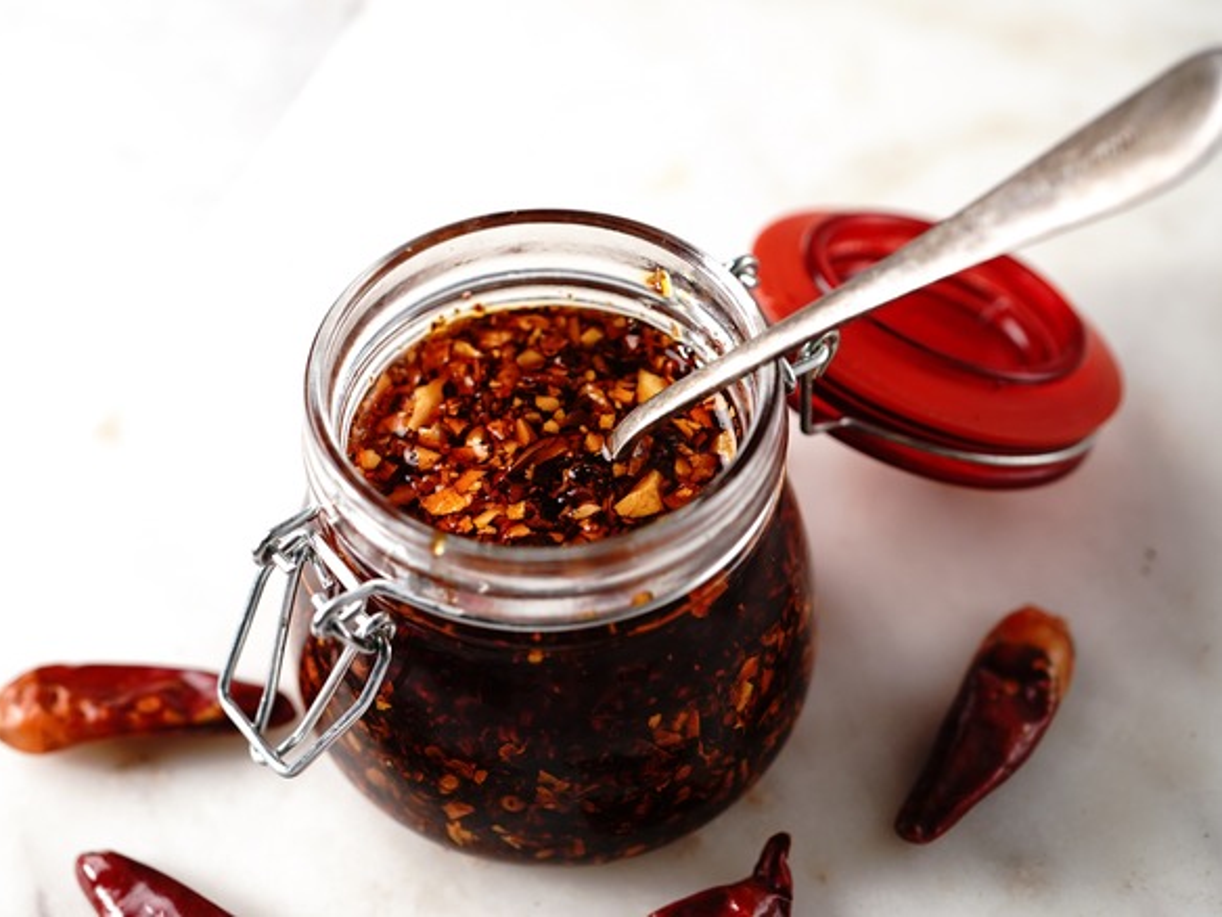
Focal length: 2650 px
**What distance separates the glass jar from the camera? Round it.**
The glass jar has a depth from the camera of 14 in.

**Estimate the camera's range to the surface at x=97, y=729. Round it.**
Seen from the camera, the surface at x=97, y=729 lies at a depth of 16 in.

**Estimate depth: the jar neck. Round it.**
From the viewpoint of this photo, the jar neck is 15 in away.

